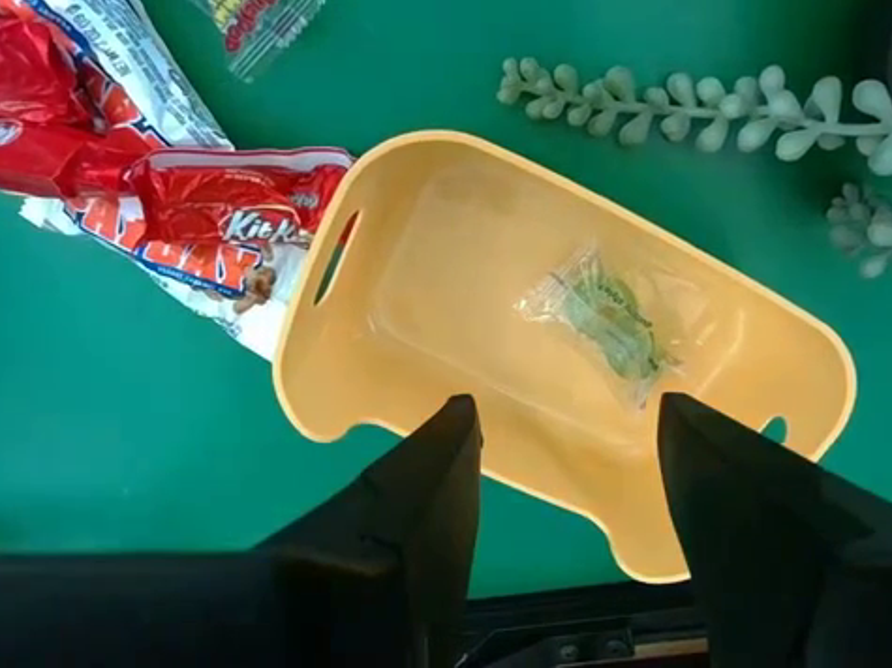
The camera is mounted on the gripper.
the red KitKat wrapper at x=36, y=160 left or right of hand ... left
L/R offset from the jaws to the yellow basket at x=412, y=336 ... left 0.05 m
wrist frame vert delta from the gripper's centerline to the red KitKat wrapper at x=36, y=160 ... up 0.04 m
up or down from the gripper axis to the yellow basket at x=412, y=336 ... down
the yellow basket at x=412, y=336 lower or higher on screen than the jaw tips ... higher
